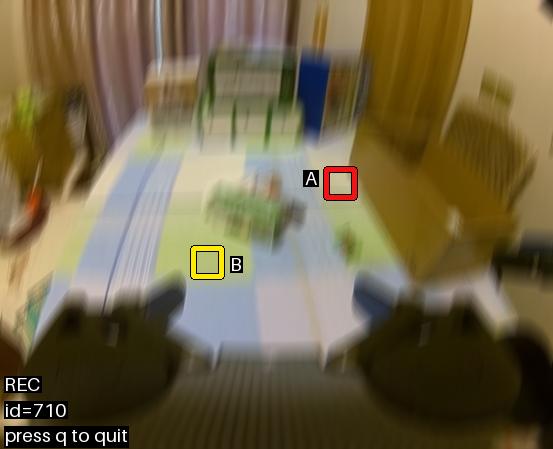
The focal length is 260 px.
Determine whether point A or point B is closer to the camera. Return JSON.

{"value": "point B"}

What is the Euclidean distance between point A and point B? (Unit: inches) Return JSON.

{"value_in": 12.9}

